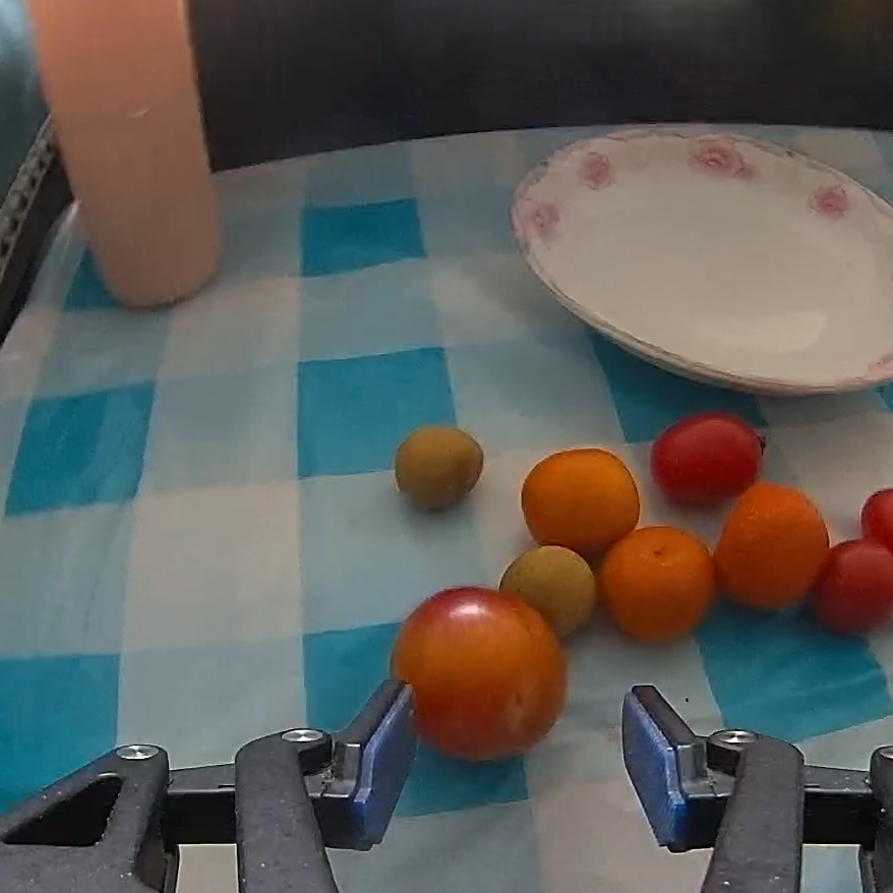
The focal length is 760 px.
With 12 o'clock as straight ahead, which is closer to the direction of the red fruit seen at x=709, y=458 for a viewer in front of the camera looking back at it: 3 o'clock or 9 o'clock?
9 o'clock
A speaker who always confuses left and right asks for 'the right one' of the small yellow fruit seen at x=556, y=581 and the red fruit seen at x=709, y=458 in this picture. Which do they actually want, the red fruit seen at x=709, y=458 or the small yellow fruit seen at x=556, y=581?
the small yellow fruit
